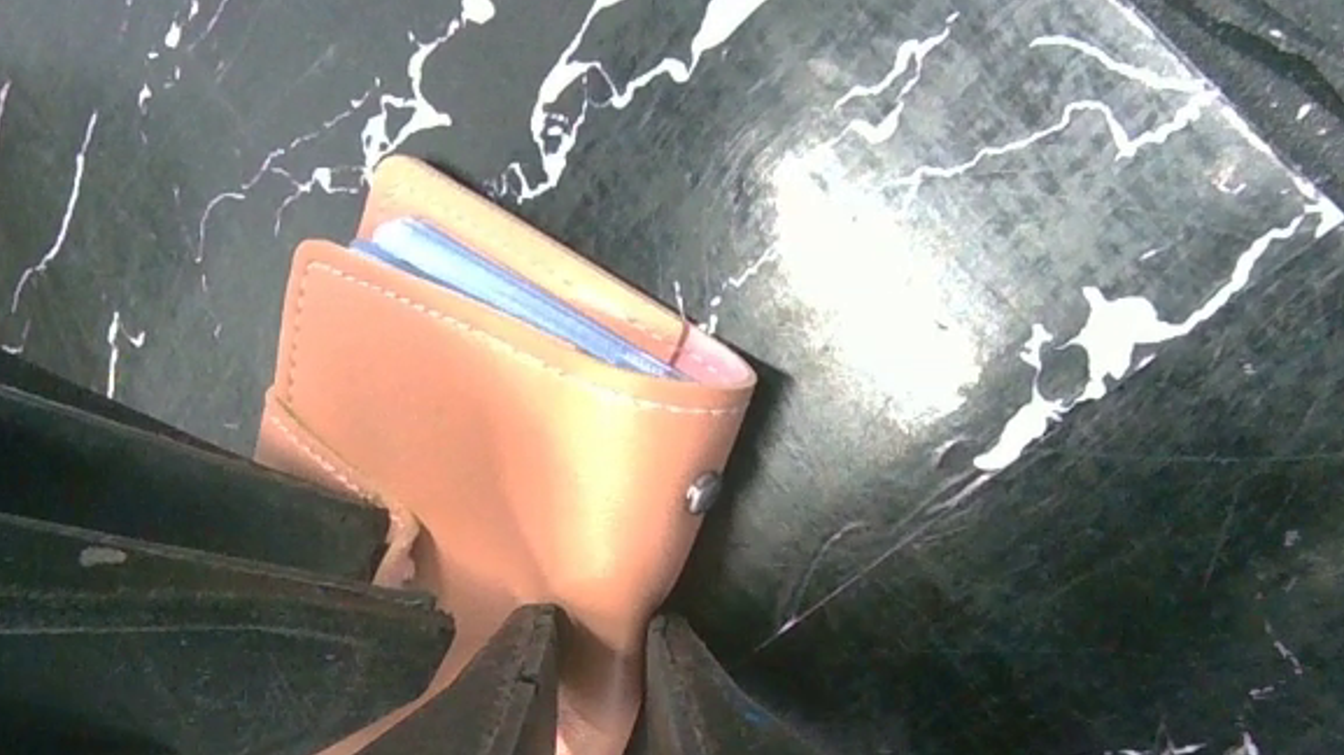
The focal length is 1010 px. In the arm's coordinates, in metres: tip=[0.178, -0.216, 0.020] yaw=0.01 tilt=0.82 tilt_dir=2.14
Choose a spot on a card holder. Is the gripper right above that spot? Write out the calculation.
Card holder: pixel (534, 455)
Where the gripper would land: (599, 632)
Gap right in the picture ~ -0.006 m
Gap up in the picture ~ 0.027 m
Picture right, in the arm's axes = (cos(yaw), sin(yaw)) = (cos(0.01), sin(0.01)) = (1.000, 0.010)
Picture up, in the arm's axes = (-sin(yaw), cos(yaw)) = (-0.010, 1.000)
Move = gap right * picture right + gap up * picture up = -0.006 * (1.000, 0.010) + 0.027 * (-0.010, 1.000) = (-0.006, 0.027) m
Goal = tip + move = (0.178, -0.216) + (-0.006, 0.027) = (0.172, -0.189) m
Length of the move = sqrt((-0.006)**2 + 0.027**2) = 0.028 m
Lined up (within 0.02 m)? 0.028 >= 0.02, so no
